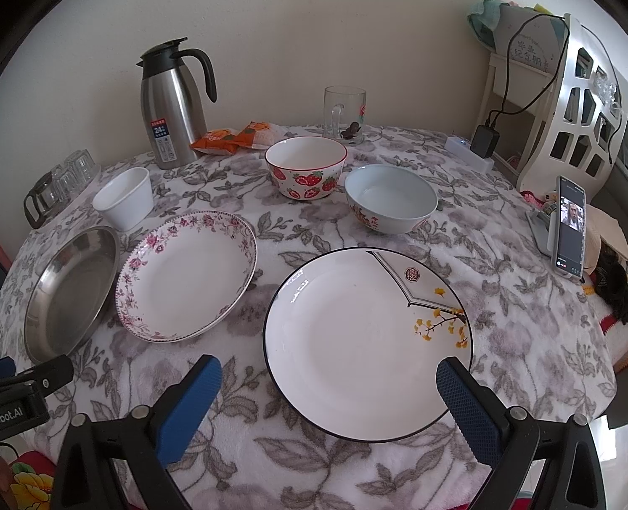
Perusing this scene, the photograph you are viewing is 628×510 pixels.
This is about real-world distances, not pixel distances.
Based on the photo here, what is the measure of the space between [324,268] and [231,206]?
188 mm

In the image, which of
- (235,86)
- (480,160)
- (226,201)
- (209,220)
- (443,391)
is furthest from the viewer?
(235,86)

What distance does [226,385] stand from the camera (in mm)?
196

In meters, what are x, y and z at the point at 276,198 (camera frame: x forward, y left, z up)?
(0.364, 0.055, 0.081)

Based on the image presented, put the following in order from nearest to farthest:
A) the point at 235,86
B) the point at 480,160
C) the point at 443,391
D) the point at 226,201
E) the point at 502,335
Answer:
the point at 443,391 → the point at 502,335 → the point at 226,201 → the point at 480,160 → the point at 235,86

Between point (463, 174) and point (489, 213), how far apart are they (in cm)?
12.3

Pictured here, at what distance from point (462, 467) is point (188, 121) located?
64.2 cm

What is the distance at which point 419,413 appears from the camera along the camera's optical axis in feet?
0.53

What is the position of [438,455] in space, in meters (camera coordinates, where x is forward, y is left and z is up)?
(0.145, -0.101, -0.161)

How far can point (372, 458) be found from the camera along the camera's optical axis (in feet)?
0.49

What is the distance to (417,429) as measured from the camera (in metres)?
0.14

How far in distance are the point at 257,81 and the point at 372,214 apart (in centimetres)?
48.2

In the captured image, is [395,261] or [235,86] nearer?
[395,261]

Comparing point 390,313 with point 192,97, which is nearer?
point 390,313

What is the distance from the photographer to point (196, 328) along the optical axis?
0.748 ft

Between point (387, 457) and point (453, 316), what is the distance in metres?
0.14

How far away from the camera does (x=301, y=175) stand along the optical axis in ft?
1.02

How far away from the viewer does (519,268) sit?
275 mm

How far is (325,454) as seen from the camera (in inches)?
6.14

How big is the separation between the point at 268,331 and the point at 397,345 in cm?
11.4

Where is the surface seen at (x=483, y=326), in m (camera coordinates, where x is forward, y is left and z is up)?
(0.223, -0.180, -0.071)

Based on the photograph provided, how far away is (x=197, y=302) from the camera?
249 millimetres

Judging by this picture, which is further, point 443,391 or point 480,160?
point 480,160
